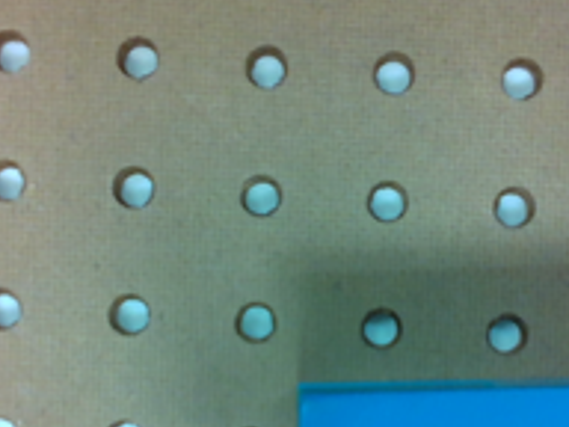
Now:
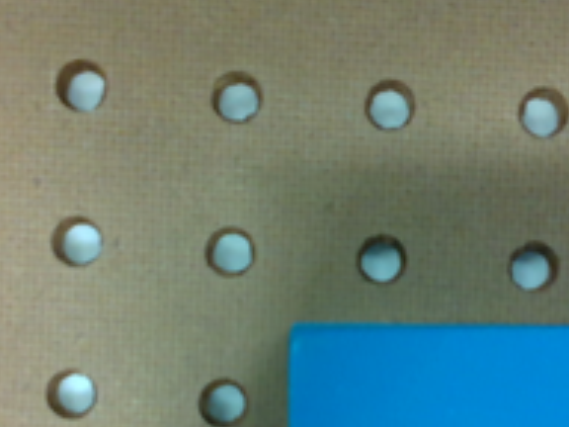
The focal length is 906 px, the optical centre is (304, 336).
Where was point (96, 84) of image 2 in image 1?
[145, 184]
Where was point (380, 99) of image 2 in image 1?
[380, 195]
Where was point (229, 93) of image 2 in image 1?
[255, 191]
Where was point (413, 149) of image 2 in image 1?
[407, 237]
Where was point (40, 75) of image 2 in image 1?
[99, 179]
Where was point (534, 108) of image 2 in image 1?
[507, 203]
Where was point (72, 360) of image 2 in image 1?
[125, 412]
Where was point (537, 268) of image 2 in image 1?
[511, 334]
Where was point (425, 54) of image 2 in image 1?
[416, 160]
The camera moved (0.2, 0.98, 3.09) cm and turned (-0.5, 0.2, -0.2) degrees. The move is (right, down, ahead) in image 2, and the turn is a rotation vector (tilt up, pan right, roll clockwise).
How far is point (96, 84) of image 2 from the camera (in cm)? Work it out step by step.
Match in image 1: (145, 184)
Lens distortion: small
Without the rotation = (145, 184) rotated by (0.5, -0.2, 0.2) degrees = (142, 175)
Parallax in y = 175 − 84 = 91 px
Pixels from centre = 175 − 336 = -161 px
Depth = (focal length × move down − pixels from centre × move ahead) / parallax = (906 × 0.98 − (-161) × 3.09) / 91 = (887.88 − (-497.49)) / 91 = 1385.37 / 91 = 15.2 cm
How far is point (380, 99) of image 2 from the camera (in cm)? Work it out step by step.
Match in image 1: (380, 195)
Lens distortion: small
Without the rotation = (380, 195) rotated by (0.5, -0.2, 0.2) degrees = (377, 187)
Parallax in y = 187 − 99 = 88 px
Pixels from centre = 187 − 336 = -149 px
Depth = (focal length × move down − pixels from centre × move ahead) / parallax = (906 × 0.98 − (-149) × 3.09) / 88 = (887.88 − (-460.41)) / 88 = 1348.29 / 88 = 15.3 cm
